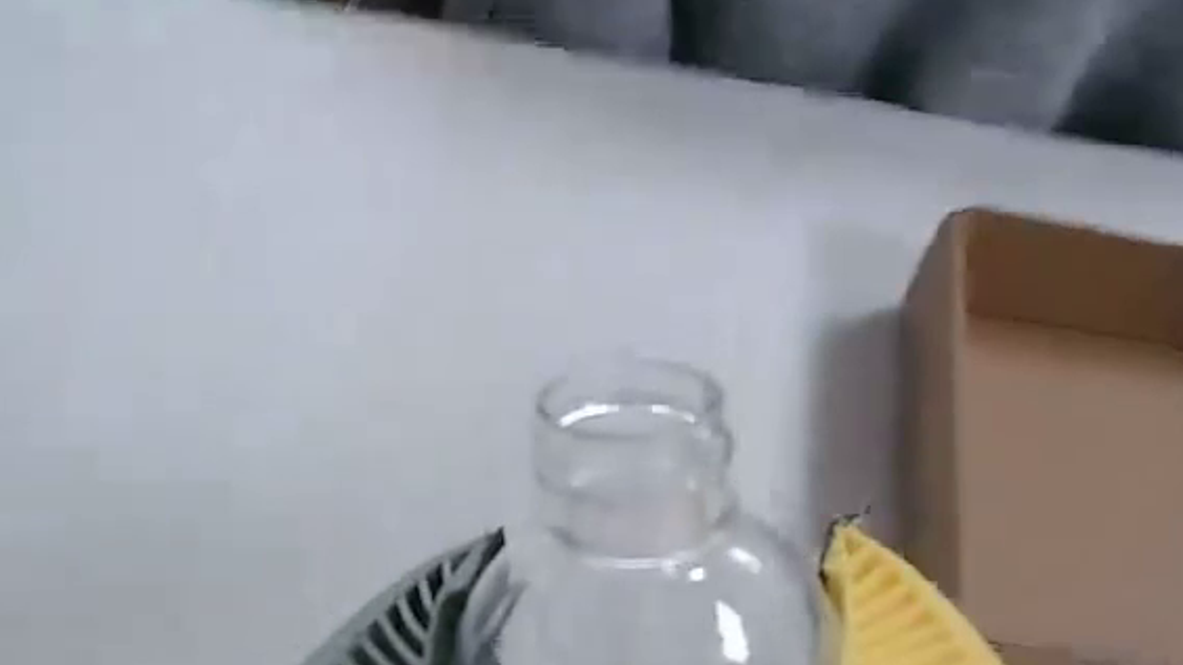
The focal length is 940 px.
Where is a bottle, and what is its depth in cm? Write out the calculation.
Pixel: (651, 640)
Edges: (462, 621), (833, 621)
Span in the image = 833 - 462 = 371 px
True span ≈ 5.2 cm
Distance from the camera = focal length * true span / span in the image = 940 * 5.2 / 371 = 13.2 cm
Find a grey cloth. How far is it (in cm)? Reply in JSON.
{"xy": [1098, 7], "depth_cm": 37.6}
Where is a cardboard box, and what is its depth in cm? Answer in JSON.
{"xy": [1089, 370], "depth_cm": 35.8}
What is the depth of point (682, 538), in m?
0.131
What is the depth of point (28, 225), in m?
0.348
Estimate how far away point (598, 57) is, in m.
0.414
